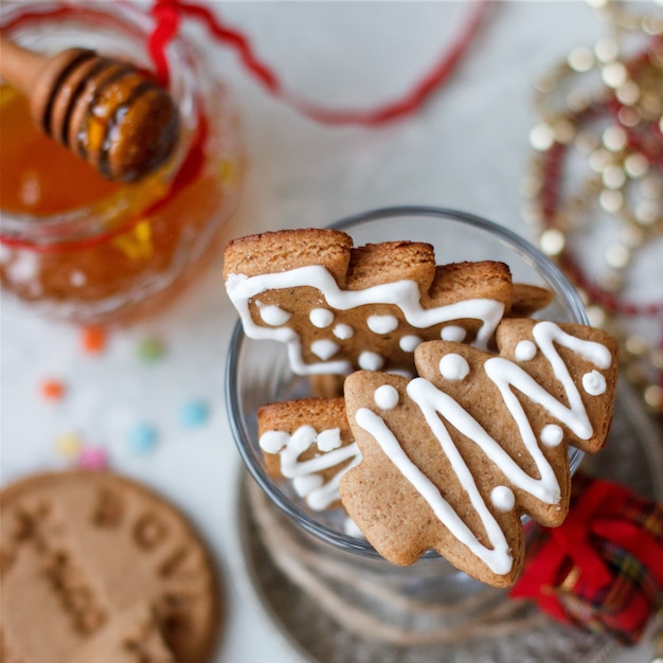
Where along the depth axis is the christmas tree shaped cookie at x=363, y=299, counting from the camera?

~28.1cm

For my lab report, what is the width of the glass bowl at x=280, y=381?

~9.2cm

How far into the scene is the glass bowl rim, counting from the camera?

~32.8cm

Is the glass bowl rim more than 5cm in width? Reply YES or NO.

YES

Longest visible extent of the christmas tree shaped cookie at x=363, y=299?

~7.0cm

